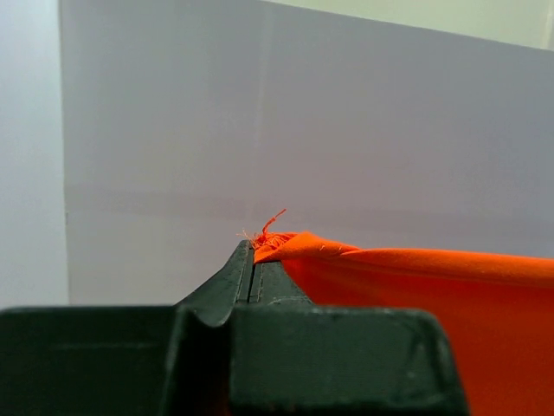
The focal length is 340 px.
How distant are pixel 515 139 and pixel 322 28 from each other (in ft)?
1.75

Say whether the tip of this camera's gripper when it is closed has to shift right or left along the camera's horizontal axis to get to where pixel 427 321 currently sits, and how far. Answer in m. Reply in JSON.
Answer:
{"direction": "right", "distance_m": 0.021}

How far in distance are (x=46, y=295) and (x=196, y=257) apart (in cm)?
33.3

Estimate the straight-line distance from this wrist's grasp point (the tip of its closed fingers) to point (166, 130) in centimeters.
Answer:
61.8

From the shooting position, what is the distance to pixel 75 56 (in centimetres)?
64.7

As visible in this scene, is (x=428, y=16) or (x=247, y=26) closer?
(x=247, y=26)

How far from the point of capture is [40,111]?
0.66 m

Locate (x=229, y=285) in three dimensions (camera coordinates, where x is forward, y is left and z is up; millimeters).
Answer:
(94, 11, -21)

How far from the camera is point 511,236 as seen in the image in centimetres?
86.4

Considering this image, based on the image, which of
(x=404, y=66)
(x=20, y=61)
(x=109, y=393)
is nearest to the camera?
(x=109, y=393)

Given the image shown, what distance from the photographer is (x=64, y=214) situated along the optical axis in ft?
2.31

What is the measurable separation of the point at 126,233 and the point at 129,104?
271mm

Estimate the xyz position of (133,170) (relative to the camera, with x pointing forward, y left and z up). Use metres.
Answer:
(0.710, 0.286, 0.086)

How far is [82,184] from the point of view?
2.303 feet

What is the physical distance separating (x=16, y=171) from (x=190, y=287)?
42.7 centimetres

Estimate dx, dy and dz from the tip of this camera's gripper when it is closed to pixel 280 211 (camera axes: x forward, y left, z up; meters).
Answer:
(0.621, -0.027, 0.015)

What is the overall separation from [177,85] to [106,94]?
5.52 inches

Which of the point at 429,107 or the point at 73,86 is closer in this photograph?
the point at 73,86

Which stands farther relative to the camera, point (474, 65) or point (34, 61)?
point (474, 65)

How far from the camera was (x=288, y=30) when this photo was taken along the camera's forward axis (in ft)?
2.25

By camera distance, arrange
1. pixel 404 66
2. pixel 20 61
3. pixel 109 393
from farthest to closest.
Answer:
pixel 404 66, pixel 20 61, pixel 109 393

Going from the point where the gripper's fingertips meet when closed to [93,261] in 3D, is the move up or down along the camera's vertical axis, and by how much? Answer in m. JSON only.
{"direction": "down", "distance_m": 0.093}

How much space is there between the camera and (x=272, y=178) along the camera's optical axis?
29.62 inches

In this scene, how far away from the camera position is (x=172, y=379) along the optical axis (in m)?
0.04

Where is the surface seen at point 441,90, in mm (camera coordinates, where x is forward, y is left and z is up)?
(755, -382, 270)

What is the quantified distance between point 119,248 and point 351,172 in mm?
542

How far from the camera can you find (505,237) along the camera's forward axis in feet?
2.83
